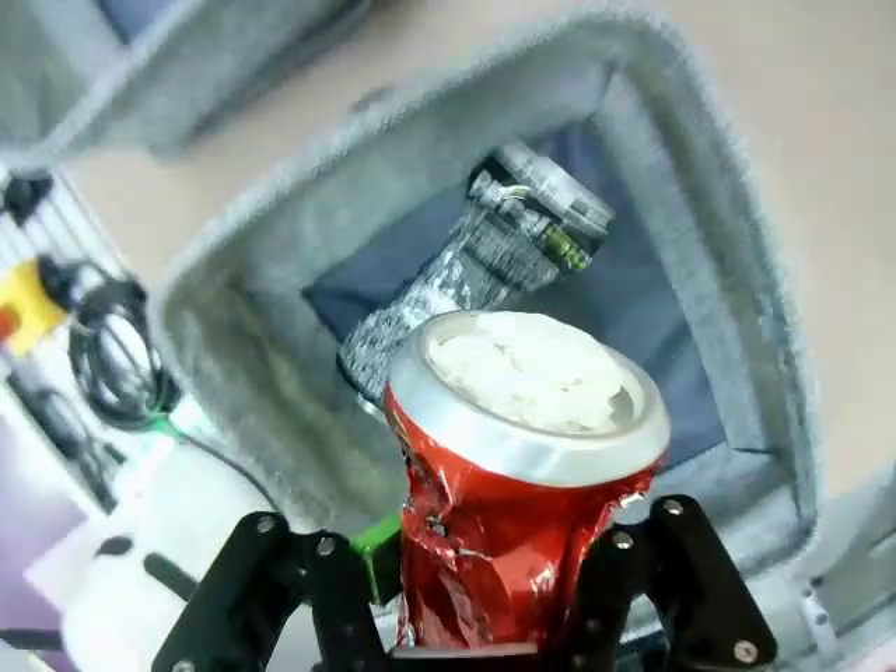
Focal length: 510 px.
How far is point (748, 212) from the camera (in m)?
0.150
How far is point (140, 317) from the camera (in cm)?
39.3
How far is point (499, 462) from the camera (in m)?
0.098
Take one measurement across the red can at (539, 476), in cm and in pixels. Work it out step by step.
Actual size ~ 5.6 cm
Edges: (409, 482), (654, 472)
Size in the image = sqrt((654 - 409)**2 + (482 - 472)**2) = 245 px
